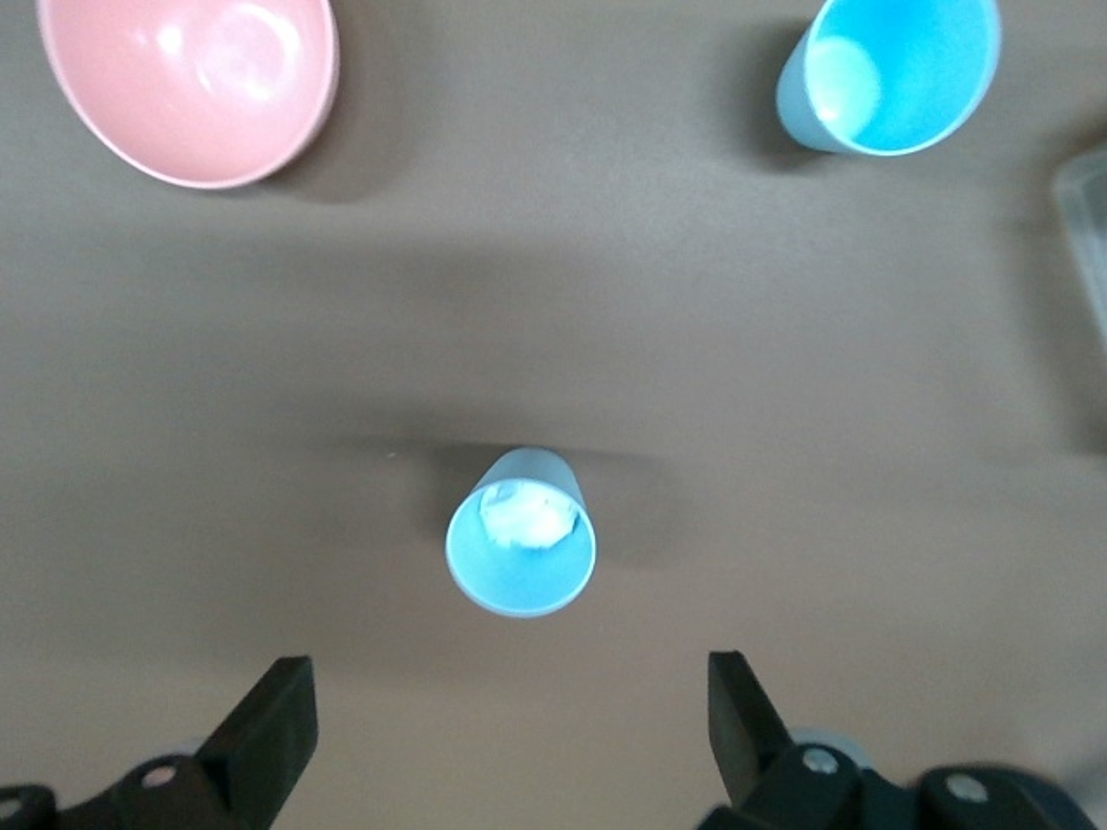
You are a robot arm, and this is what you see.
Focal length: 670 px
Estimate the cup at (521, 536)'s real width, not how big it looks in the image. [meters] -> 0.09 metres
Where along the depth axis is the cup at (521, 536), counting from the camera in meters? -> 0.41 metres
